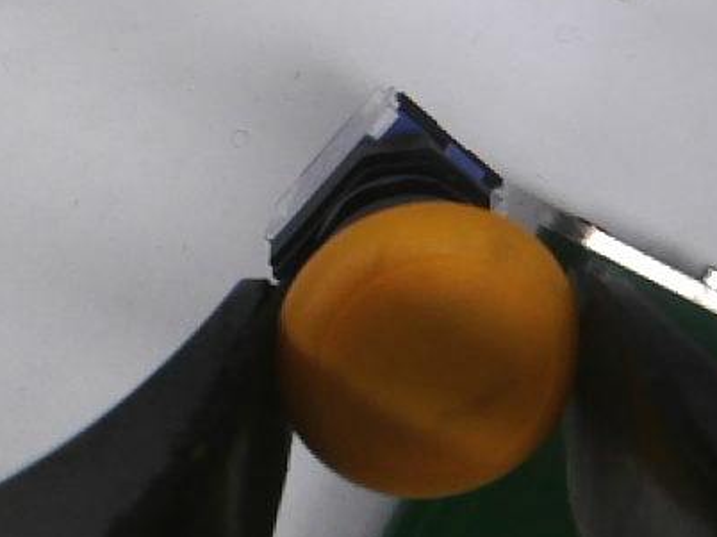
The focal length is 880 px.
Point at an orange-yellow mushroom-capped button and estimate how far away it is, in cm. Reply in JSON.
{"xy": [428, 323], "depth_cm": 10.7}
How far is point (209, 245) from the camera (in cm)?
26.7
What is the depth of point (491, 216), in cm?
11.1
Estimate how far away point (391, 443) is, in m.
0.109
